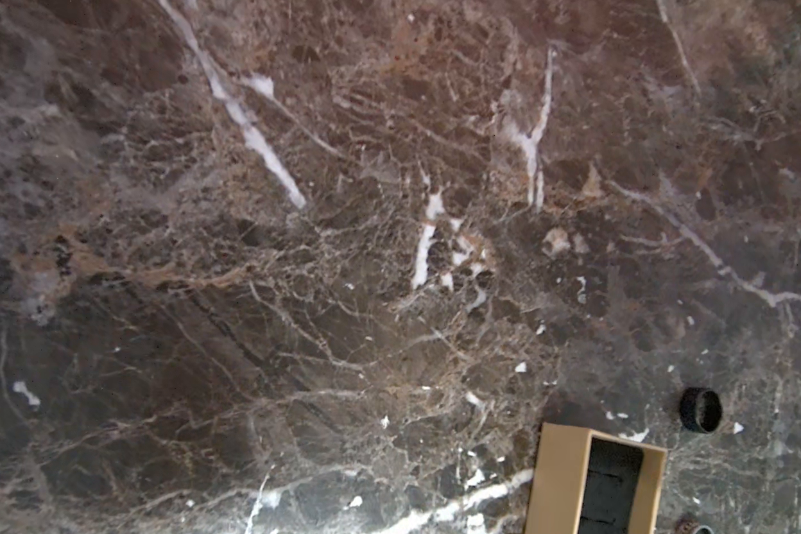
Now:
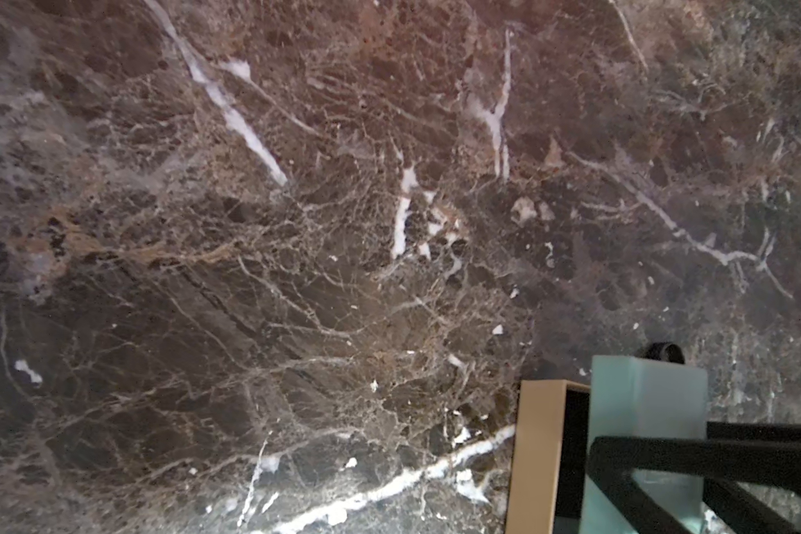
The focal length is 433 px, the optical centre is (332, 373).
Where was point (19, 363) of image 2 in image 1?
[17, 385]
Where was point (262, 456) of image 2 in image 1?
[263, 490]
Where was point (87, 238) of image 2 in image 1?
[94, 258]
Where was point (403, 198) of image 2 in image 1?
[427, 225]
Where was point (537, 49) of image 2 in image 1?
[581, 70]
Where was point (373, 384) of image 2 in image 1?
[384, 420]
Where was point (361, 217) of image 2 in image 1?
[381, 244]
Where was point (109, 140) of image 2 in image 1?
[122, 157]
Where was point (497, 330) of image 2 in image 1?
[520, 368]
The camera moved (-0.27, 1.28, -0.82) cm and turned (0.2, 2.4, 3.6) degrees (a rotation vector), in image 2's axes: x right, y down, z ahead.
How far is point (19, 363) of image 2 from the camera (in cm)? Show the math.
In image 1: (17, 385)
Lens distortion: small
Corrected for the turn = (17, 385) rotated by (-0.2, -2.4, -3.6) degrees = (-10, 408)
Parallax in y = 408 − 363 = 45 px
Pixels from centre = 408 − 373 = 35 px
Depth = (focal length × move down − pixels from centre × move ahead) ÷ parallax = (433 × 1.28 − 35 × (-0.82)) ÷ 45 = (554.24 − (-28.7)) ÷ 45 = 582.94 ÷ 45 = 13.0 cm
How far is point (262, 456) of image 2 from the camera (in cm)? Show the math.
In image 1: (263, 490)
Lens distortion: small
Corrected for the turn = (263, 490) rotated by (-0.2, -2.4, -3.6) degrees = (252, 497)
Parallax in y = 497 − 456 = 41 px
Pixels from centre = 497 − 373 = 124 px
Depth = (focal length × move down − pixels from centre × move ahead) ÷ parallax = (433 × 1.28 − 124 × (-0.82)) ÷ 41 = (554.24 − (-101.68)) ÷ 41 = 655.92 ÷ 41 = 16.0 cm
